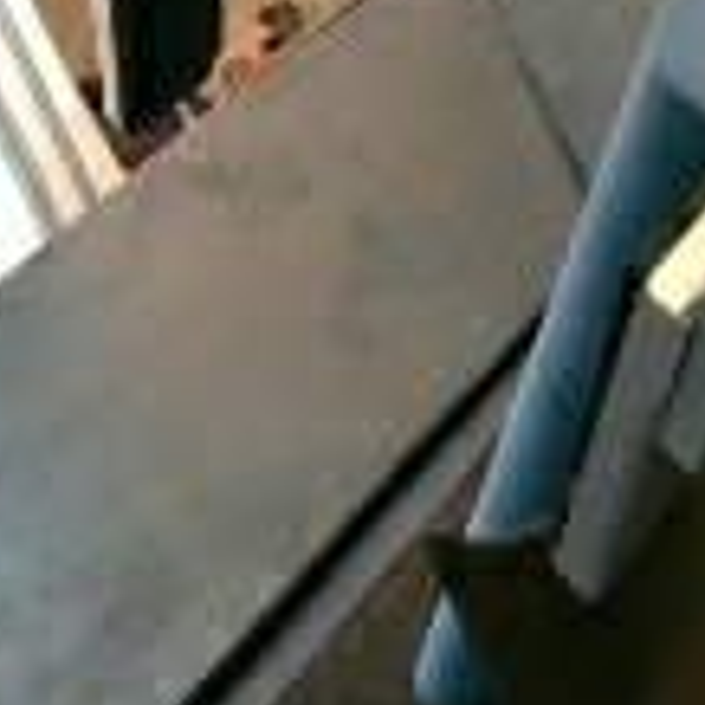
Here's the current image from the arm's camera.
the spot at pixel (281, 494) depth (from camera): 417 millimetres.
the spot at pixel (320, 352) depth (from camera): 462 millimetres.
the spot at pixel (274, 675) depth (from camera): 362 millimetres.
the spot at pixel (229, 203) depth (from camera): 516 millimetres.
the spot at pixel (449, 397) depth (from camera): 450 millimetres.
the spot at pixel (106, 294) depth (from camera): 479 millimetres.
